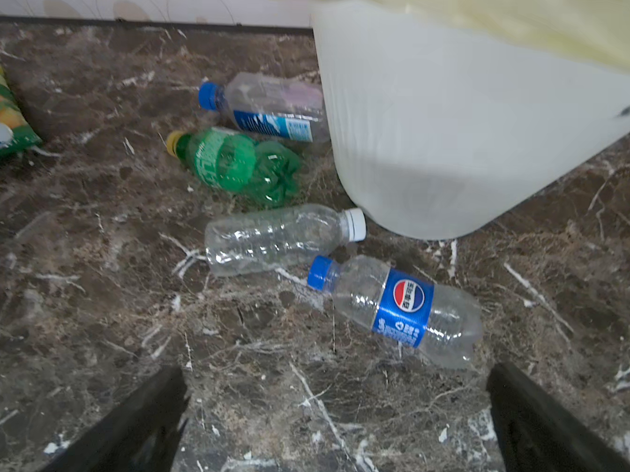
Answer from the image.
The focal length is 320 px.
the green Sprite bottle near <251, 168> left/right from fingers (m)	0.083 left
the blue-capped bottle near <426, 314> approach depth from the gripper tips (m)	0.133
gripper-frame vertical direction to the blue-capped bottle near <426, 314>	down
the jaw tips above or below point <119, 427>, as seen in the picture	above
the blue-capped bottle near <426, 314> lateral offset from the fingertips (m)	0.077 right
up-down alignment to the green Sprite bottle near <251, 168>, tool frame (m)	0.026 down
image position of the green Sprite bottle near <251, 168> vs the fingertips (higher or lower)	higher
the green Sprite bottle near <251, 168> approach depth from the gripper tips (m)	0.236
